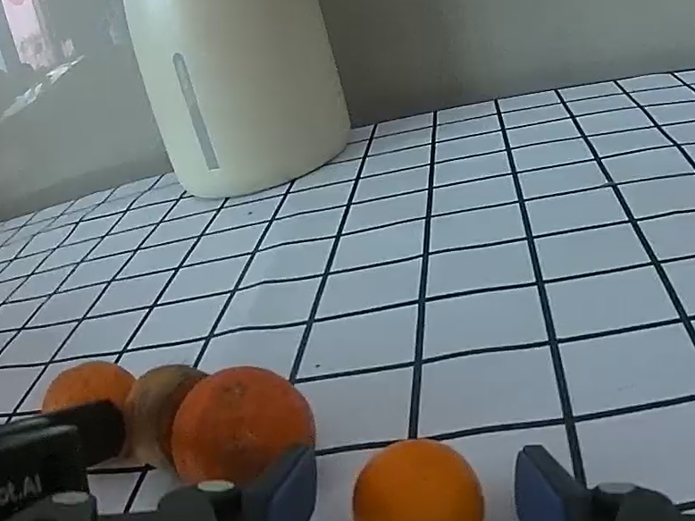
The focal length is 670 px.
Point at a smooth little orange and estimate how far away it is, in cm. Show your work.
Location: (419, 507)
Edges: (351, 509), (485, 509)
Apparent size = 485 - 351 = 134 px
Real size ~ 2.8 cm
Depth = focal length * real size / apparent size = 670 * 2.8 / 134 = 14.0 cm
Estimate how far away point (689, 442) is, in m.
0.17
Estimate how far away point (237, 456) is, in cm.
17.0
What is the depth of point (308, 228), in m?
0.36
